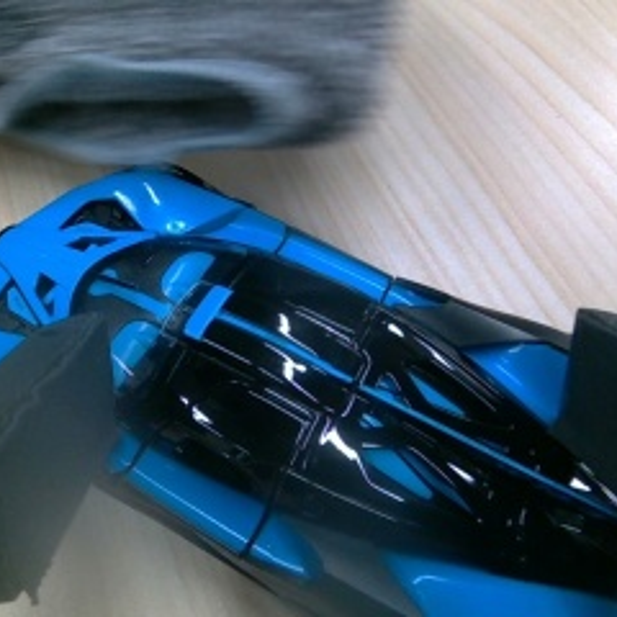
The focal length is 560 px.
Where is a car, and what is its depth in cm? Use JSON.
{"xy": [335, 443], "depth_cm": 8.6}
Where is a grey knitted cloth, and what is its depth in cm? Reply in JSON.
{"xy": [116, 80], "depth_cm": 11.7}
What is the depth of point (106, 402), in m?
0.08
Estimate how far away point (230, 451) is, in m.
0.09
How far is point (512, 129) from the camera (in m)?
0.17
